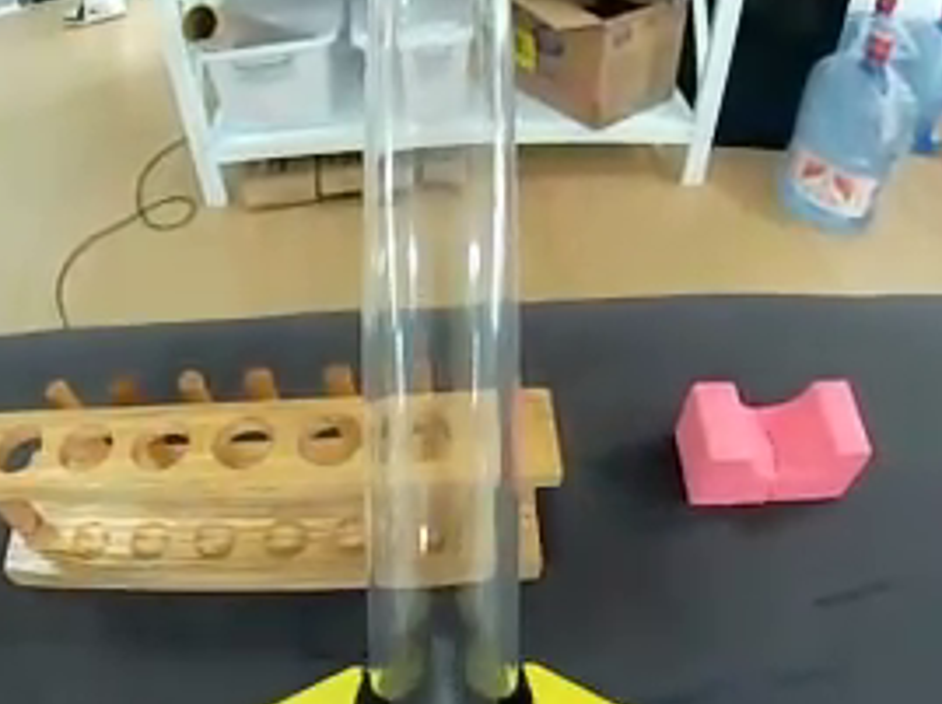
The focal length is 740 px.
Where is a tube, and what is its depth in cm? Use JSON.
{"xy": [435, 82], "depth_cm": 10.0}
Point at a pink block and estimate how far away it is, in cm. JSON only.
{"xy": [796, 450], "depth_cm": 31.2}
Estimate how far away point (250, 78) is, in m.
1.42
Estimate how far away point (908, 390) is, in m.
0.36
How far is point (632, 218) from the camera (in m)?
1.60
